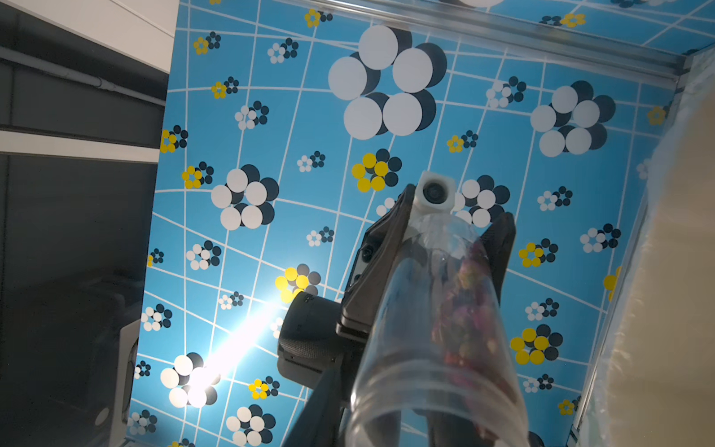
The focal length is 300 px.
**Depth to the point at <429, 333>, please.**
about 92 millimeters

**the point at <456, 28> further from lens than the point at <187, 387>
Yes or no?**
no

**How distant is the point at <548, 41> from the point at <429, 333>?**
about 625 millimeters

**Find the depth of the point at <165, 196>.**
about 707 millimeters

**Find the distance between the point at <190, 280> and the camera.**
about 731 millimeters

